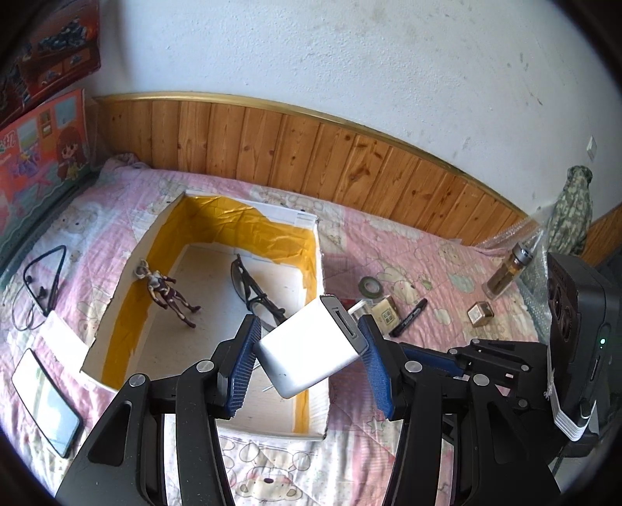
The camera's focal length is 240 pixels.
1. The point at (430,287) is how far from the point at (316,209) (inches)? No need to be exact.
That's roughly 13 inches.
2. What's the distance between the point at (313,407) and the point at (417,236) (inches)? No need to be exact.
Estimated: 23 inches.
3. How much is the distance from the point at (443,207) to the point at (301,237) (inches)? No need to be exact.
My estimate is 20 inches.
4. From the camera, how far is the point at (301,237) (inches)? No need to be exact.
15 inches, roughly.
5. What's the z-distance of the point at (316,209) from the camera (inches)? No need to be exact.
Around 23 inches.
